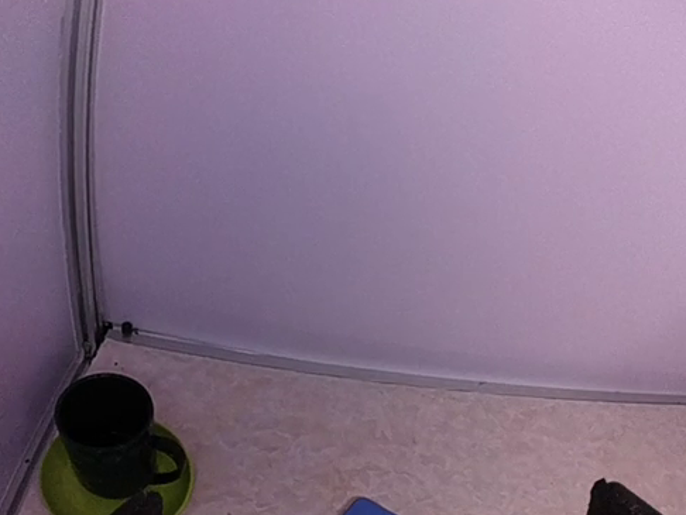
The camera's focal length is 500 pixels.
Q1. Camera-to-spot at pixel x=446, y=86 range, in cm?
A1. 47.3

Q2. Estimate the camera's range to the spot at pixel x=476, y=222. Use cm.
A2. 54.7

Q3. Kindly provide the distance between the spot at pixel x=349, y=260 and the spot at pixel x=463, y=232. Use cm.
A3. 13.4

